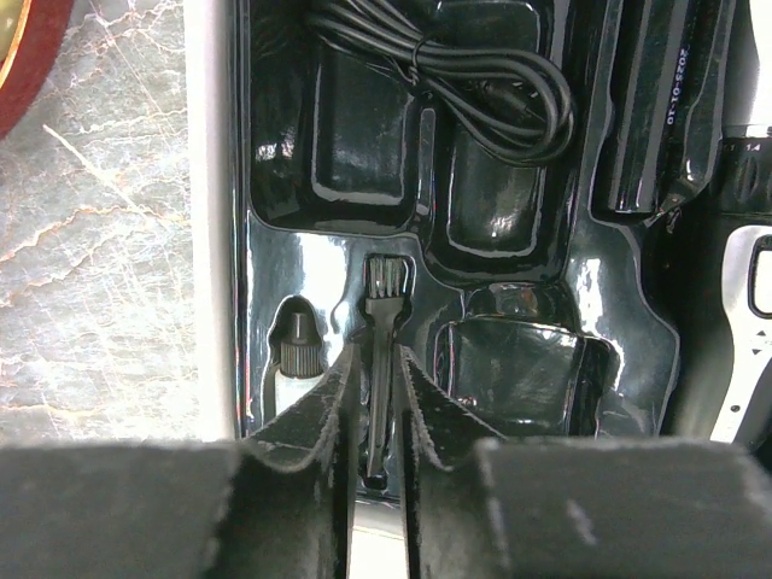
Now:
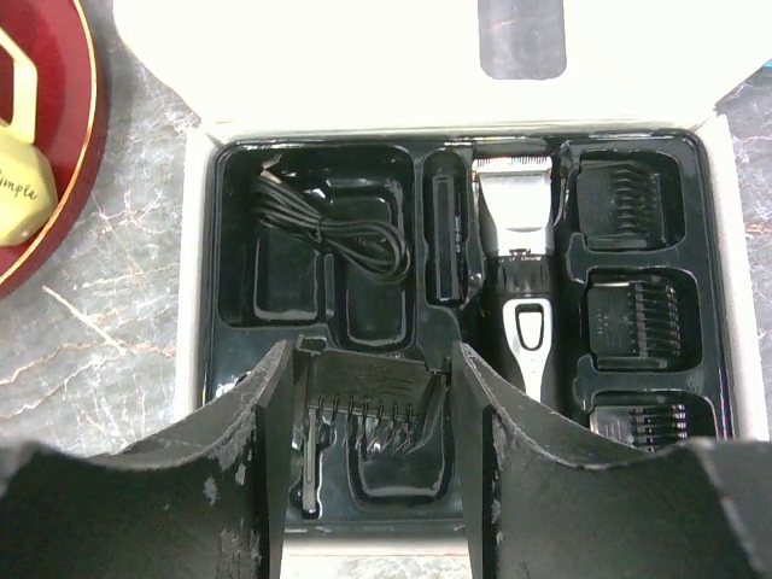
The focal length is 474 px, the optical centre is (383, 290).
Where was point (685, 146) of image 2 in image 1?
out of view
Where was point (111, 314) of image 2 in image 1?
[130, 171]
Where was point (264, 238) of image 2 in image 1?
[329, 68]
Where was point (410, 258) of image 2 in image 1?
[575, 127]
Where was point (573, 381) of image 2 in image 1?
out of view
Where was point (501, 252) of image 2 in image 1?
[754, 130]
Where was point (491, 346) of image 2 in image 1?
[685, 294]
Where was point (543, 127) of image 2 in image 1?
out of view
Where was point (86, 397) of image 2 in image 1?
[115, 274]
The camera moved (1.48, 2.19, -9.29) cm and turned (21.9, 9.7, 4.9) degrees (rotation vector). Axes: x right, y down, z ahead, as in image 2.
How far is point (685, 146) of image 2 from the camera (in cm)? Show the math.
Same point in image 1: out of view, so can't triangulate
Depth ≈ 23.5 cm
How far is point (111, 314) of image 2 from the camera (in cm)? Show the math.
Same point in image 1: (130, 171)
Lens distortion: small
Corrected for the turn = (130, 171) rotated by (-21.9, -9.7, -4.9) degrees = (17, 380)
Shift in x = 17 - 111 = -94 px
Pixels from centre = 17 - 383 = -366 px
Depth = (focal length × move right - pixels from centre × move ahead) / shift = (474 × 1.48 - (-366) × (-9.29)) / (-94) = (701.52 - 3400.14) / (-94) = -2698.62 / (-94) = 28.7 cm
